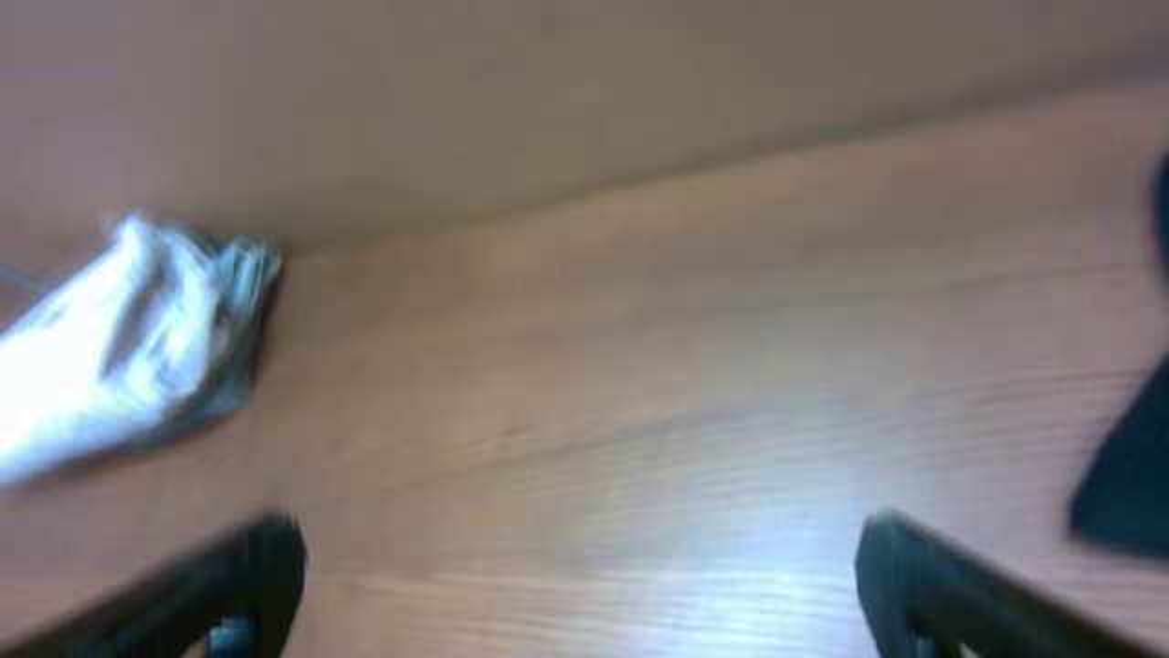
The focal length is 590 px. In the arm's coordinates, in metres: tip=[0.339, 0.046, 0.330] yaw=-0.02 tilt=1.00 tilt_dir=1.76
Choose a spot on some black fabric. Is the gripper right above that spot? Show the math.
Black fabric: at (1122, 496)
Where the gripper would land: (744, 648)
Gap right in the image ≈ 0.227 m
Gap up in the image ≈ 0.076 m
Image right, in the arm's axes = (cos(yaw), sin(yaw)) = (cos(-0.02), sin(-0.02)) = (1.000, -0.020)
Image up, in the arm's axes = (-sin(yaw), cos(yaw)) = (0.020, 1.000)
Move = gap right * image right + gap up * image up = 0.227 * (1.000, -0.020) + 0.076 * (0.020, 1.000) = (0.229, 0.071) m
Target = tip + move = (0.339, 0.046) + (0.229, 0.071) = (0.568, 0.117) m
Distance to move = sqrt(0.229^2 + 0.071^2) = 0.240 m
Lined up (within 0.02 m)? 0.240 >= 0.02, so no
